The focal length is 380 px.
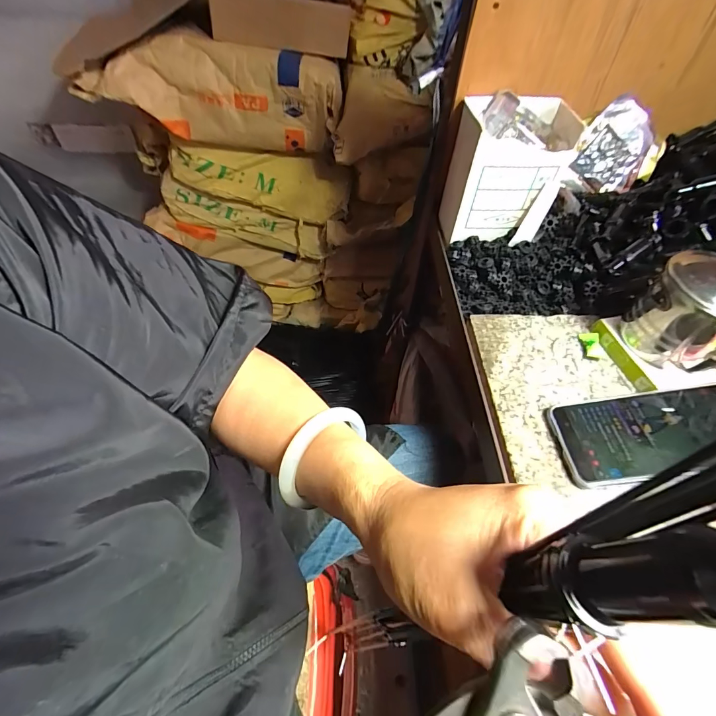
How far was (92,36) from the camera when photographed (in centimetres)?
120.6

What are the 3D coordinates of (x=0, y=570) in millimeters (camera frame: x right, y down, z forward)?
(-131, 78, 138)

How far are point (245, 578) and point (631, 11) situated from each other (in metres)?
0.673

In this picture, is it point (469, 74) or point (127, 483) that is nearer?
point (127, 483)

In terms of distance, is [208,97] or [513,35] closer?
[513,35]

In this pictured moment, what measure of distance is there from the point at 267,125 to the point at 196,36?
0.195m

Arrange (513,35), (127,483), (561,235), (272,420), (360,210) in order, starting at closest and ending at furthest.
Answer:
(127,483)
(272,420)
(513,35)
(561,235)
(360,210)

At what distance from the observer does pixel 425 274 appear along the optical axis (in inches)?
28.65

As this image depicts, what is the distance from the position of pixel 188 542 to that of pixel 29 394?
107 mm

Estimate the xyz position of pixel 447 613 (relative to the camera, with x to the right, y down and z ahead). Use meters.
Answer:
(0.031, 0.088, 0.130)

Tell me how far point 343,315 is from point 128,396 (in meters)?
1.183

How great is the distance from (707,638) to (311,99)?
98.2cm

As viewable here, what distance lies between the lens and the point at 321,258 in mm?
1145

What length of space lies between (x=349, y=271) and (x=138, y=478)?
1112mm

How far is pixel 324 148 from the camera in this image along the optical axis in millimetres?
873

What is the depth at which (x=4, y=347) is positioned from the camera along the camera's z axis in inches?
5.42

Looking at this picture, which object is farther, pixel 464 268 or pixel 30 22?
pixel 30 22

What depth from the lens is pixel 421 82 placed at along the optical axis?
40.8 centimetres

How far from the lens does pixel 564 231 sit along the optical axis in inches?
19.14

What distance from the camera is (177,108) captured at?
83.5cm

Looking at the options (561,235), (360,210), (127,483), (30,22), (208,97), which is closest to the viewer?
(127,483)

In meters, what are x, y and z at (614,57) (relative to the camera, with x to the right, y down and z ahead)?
(0.294, -0.345, 0.434)

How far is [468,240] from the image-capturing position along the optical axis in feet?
1.637
